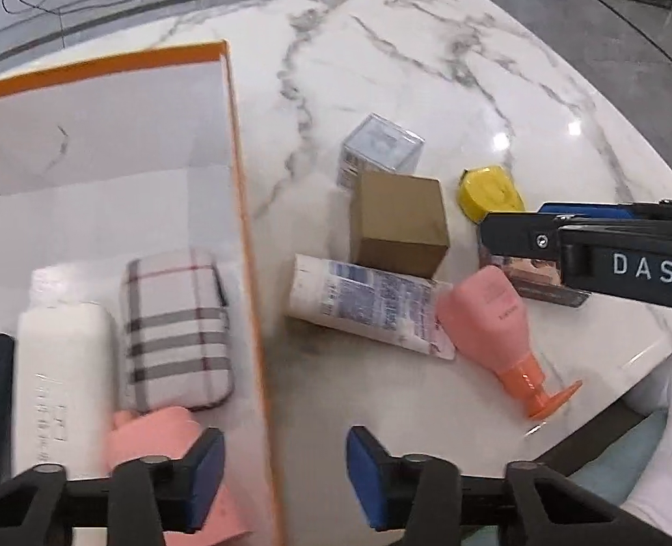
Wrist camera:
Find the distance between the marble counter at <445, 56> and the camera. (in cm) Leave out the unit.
50.2
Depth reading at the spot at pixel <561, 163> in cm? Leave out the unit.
42.9
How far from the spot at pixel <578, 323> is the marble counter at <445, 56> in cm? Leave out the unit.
33.0
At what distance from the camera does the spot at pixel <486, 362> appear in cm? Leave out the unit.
28.2
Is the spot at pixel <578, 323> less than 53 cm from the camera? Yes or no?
yes
